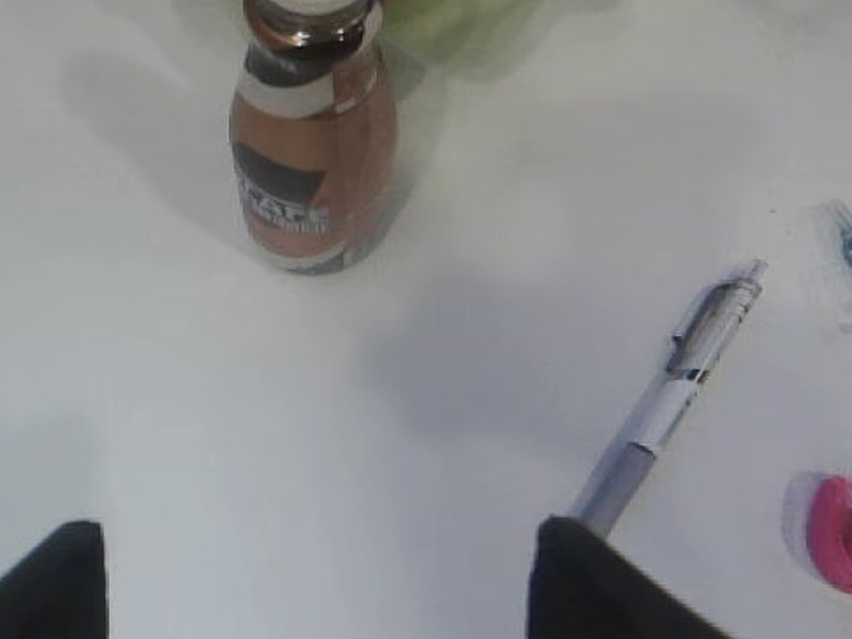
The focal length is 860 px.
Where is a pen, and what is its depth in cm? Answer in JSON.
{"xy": [666, 405], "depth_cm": 32.8}
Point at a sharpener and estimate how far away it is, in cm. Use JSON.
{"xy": [838, 530], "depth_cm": 30.7}
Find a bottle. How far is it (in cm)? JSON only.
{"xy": [310, 127], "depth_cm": 25.9}
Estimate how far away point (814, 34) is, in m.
0.385
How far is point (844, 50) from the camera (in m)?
0.383
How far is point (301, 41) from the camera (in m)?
0.228
